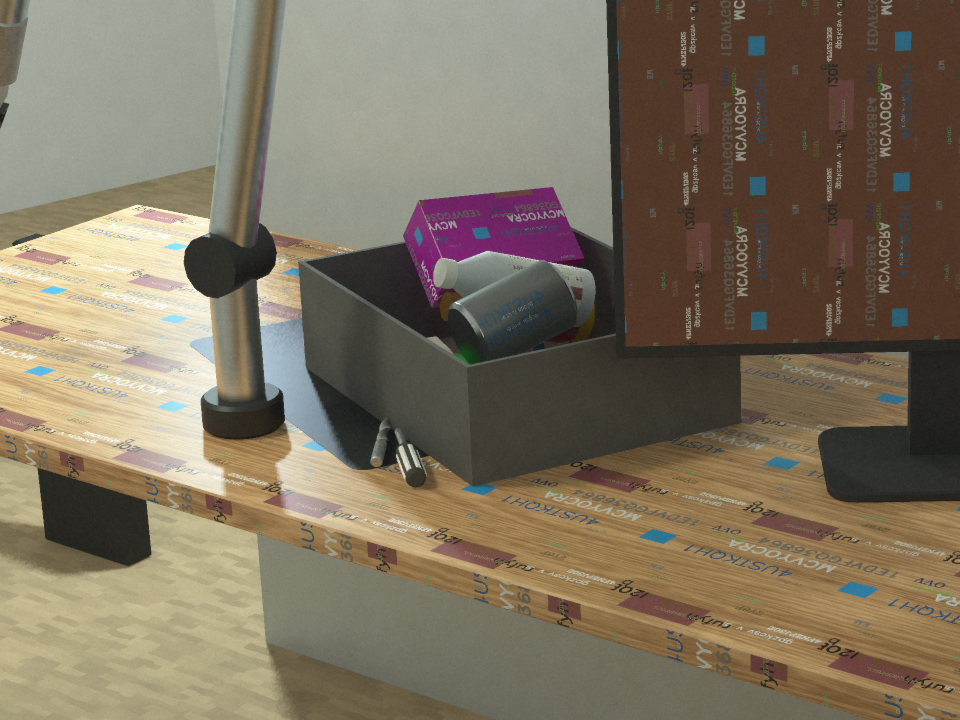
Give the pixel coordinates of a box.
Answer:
(489, 229)

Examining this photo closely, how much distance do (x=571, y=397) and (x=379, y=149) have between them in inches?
38.64

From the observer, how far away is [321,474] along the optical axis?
2415mm

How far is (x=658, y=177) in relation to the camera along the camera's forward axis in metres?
2.279

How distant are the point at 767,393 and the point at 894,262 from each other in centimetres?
31.3

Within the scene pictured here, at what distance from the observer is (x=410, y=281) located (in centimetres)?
272.9

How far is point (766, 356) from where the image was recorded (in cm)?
267.4

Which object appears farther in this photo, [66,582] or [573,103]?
[66,582]

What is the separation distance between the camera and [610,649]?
3293 millimetres

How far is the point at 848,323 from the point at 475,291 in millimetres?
401

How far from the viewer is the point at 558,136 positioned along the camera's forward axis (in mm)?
3096

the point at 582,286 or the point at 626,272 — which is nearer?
the point at 626,272

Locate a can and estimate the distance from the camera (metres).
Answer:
[513, 314], 2.429 metres

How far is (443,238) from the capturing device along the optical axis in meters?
2.612

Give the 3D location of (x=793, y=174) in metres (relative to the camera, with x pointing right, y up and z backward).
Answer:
(0.285, 0.168, -2.271)

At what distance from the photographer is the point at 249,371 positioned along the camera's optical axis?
2.506 m

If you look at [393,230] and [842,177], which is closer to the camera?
[842,177]

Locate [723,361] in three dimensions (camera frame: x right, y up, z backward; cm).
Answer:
(23.9, -0.1, -246.0)

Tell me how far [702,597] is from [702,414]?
38.2cm
